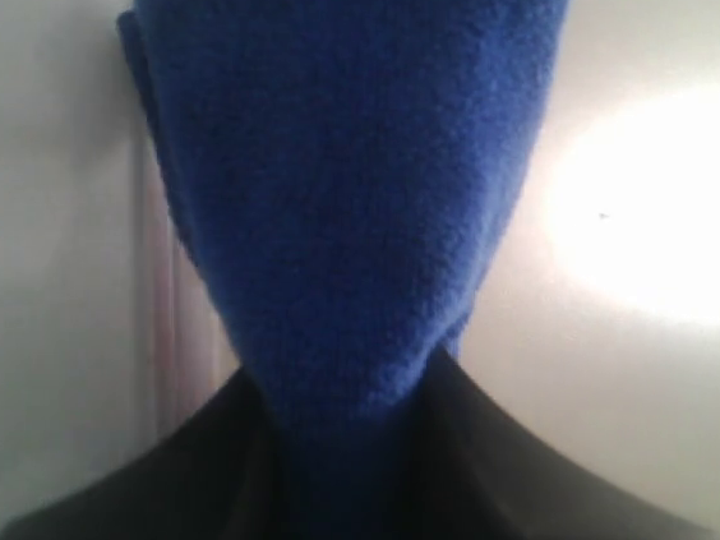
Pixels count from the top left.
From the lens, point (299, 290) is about 3.5 in away.
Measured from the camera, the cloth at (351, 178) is 3.4 in away.
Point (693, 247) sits 12.5 in from the camera.
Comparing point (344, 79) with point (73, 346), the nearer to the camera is point (344, 79).
